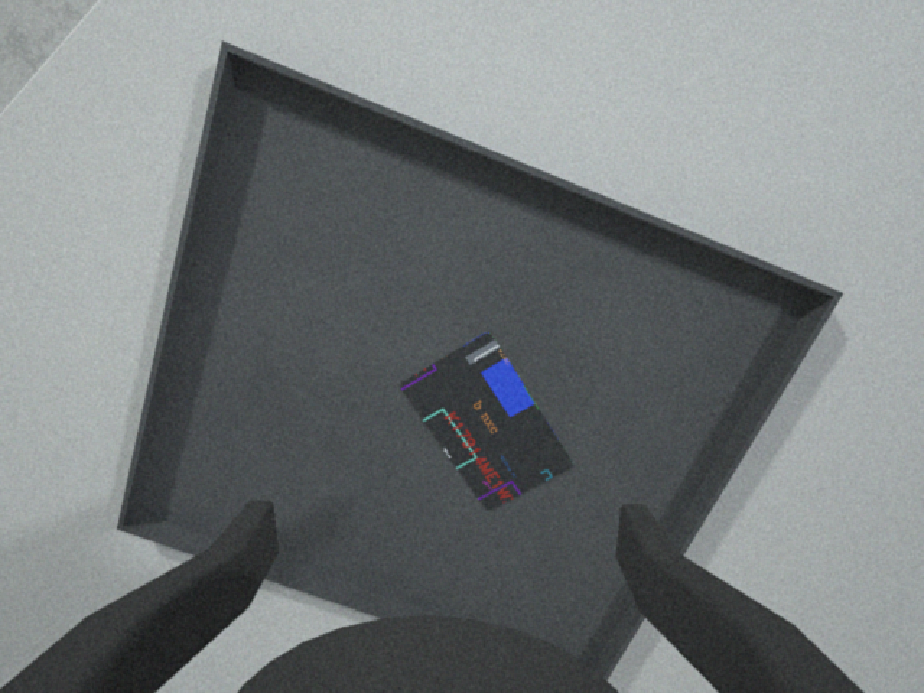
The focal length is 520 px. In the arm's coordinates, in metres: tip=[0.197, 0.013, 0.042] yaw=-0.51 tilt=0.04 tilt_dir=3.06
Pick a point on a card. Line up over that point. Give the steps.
Card: pixel (487, 422)
Spot straight below the gripper: (461, 397)
Gap right in the picture ≈ 0.013 m
Gap up in the picture ≈ -0.013 m
Picture right, in the arm's axes = (cos(yaw), sin(yaw)) = (cos(-0.51), sin(-0.51)) = (0.873, -0.488)
Picture up, in the arm's axes = (-sin(yaw), cos(yaw)) = (0.488, 0.873)
Move = gap right · picture right + gap up · picture up = 0.013 · (0.873, -0.488) + (-0.013) · (0.488, 0.873) = (0.005, -0.018) m
New position = tip + move = (0.197, 0.013) + (0.005, -0.018) = (0.202, -0.005) m
Distance to move = √(0.005² + (-0.018)²) = 0.019 m
Already lined up (within 0.02 m)? 0.019 < 0.02, so yes
